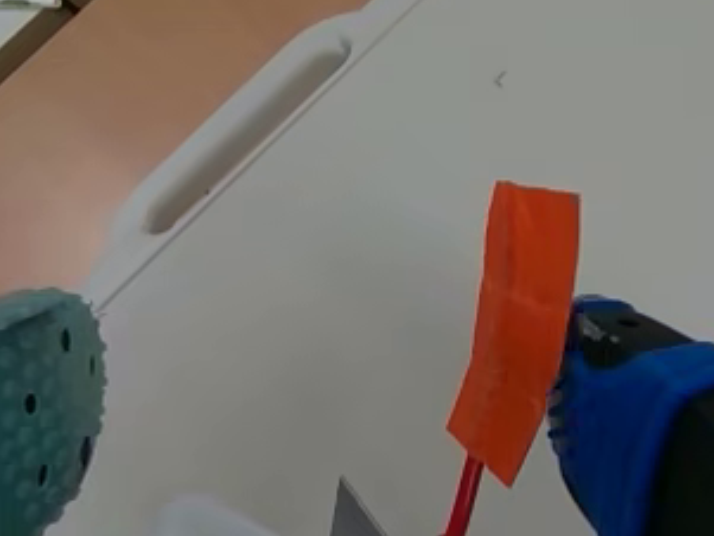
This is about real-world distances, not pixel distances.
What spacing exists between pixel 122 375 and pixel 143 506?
1.91 inches

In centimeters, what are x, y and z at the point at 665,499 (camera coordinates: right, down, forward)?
(3.6, 2.7, 10.5)

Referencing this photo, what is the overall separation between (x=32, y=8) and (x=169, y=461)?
2.112 ft

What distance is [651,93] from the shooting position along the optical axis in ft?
0.98

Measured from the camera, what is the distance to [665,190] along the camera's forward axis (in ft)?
0.92

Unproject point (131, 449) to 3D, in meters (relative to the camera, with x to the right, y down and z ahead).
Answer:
(-0.073, 0.059, 0.304)

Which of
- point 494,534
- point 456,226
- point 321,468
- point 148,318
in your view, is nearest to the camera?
point 494,534

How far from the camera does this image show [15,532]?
0.394 ft

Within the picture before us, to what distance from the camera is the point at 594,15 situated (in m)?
0.32

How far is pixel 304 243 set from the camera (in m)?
0.32

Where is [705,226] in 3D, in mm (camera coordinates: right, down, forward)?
(103, -12, 270)

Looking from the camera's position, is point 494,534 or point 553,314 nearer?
point 553,314

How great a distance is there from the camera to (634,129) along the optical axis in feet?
0.97

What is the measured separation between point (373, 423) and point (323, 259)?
0.06m

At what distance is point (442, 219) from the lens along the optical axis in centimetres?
30.5

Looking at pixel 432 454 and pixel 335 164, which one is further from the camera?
pixel 335 164

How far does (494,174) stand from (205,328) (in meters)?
0.11

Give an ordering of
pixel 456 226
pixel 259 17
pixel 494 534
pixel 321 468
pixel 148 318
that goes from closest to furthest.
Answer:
pixel 494 534
pixel 321 468
pixel 456 226
pixel 148 318
pixel 259 17

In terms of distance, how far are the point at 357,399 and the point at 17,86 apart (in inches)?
24.49

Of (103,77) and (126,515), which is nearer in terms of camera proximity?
(126,515)

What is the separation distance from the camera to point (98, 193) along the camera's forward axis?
70.1cm

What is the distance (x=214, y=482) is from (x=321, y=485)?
0.04 m

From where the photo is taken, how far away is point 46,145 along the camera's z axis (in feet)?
2.47
